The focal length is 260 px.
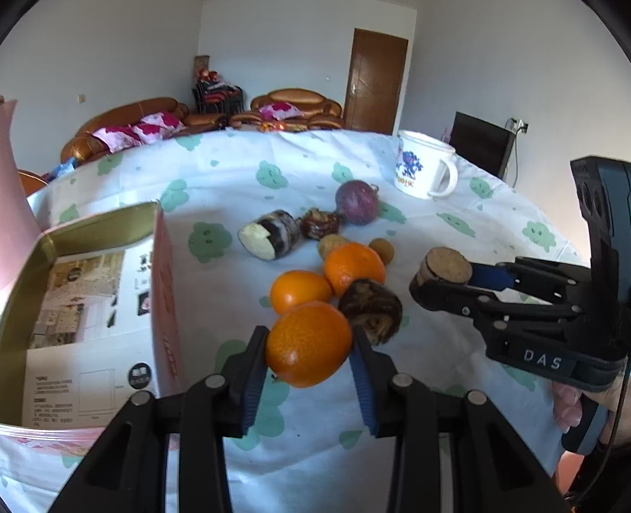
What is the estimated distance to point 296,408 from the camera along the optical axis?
12.4cm

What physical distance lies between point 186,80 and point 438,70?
11.997ft

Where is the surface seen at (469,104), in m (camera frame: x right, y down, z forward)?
(1.554, -1.554, 1.880)

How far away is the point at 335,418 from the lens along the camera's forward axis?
0.394 ft

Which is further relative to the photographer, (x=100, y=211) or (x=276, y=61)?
(x=276, y=61)

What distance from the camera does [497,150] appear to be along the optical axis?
114.0 centimetres

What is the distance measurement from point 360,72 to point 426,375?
443.3 cm

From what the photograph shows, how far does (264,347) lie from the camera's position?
98 mm

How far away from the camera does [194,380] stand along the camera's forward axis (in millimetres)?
127

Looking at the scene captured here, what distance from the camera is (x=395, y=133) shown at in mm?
3873

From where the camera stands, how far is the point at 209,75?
306.3cm

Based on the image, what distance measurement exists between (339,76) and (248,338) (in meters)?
4.358

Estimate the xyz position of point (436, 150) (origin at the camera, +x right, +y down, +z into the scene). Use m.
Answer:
(0.180, -0.160, 0.328)

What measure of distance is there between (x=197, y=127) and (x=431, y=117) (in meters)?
2.924

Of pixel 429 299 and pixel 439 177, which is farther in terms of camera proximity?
pixel 439 177

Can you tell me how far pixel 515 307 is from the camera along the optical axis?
0.102 meters

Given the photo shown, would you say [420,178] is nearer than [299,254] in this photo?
No
